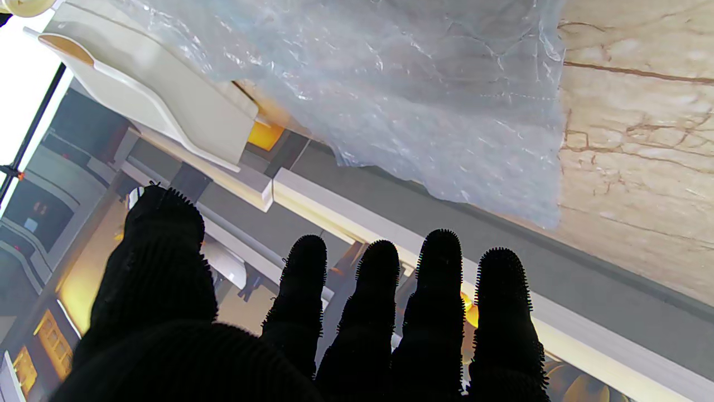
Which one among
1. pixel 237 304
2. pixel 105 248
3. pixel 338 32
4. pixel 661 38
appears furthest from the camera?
pixel 105 248

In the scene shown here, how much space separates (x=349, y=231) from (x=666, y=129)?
43.6 cm

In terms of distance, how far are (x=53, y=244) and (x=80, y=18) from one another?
72.7cm

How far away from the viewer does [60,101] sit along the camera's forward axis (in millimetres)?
1014

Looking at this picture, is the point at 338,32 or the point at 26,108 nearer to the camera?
the point at 338,32

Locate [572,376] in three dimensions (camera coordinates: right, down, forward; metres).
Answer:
(0.285, 0.210, 0.384)

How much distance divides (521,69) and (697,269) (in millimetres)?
310

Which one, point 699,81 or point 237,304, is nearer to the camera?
point 699,81

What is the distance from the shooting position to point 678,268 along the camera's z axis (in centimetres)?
31.0

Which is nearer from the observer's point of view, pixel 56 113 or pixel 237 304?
pixel 237 304

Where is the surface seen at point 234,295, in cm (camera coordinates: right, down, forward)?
(-22.0, 16.1, 58.4)

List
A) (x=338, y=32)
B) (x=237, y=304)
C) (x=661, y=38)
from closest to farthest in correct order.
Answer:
(x=661, y=38) < (x=338, y=32) < (x=237, y=304)

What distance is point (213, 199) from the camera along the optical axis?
0.679 metres

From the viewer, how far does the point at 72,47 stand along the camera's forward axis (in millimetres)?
357

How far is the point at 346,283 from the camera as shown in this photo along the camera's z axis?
0.518 meters

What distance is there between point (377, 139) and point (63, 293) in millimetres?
877

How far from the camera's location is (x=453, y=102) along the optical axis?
0.226 metres

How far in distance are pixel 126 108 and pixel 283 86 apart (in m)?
0.286

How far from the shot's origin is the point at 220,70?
397mm

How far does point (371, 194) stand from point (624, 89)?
0.431 metres

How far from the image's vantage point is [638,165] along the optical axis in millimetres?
190

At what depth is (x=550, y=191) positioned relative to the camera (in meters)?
0.289

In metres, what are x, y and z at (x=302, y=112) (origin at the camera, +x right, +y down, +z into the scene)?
(-0.071, -0.148, 0.458)
